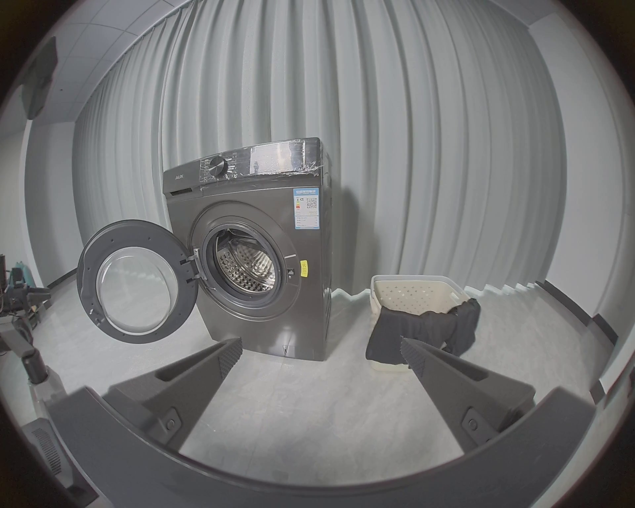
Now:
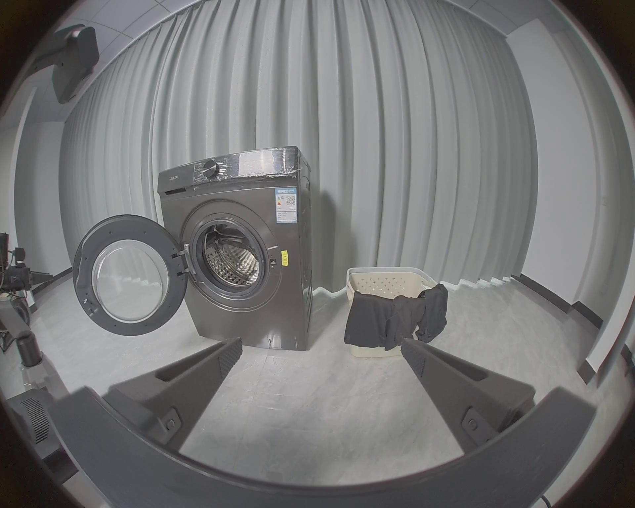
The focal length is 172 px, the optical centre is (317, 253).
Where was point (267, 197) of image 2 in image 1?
[284, 199]
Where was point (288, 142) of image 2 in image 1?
[307, 134]
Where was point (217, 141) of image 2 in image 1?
[230, 135]
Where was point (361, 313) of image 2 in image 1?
[387, 330]
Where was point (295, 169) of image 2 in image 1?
[317, 165]
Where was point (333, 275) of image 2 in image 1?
[354, 277]
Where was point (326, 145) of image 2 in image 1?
[348, 136]
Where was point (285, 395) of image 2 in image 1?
[300, 408]
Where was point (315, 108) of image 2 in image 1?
[335, 96]
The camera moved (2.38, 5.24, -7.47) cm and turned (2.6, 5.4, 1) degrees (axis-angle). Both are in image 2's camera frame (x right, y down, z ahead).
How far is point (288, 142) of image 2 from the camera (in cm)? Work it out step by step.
In image 1: (307, 134)
Lens distortion: too large to triangulate
Estimated depth ≈ 95.0 cm
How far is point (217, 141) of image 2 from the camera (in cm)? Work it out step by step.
In image 1: (230, 135)
Lens distortion: too large to triangulate
Estimated depth ≈ 90.6 cm
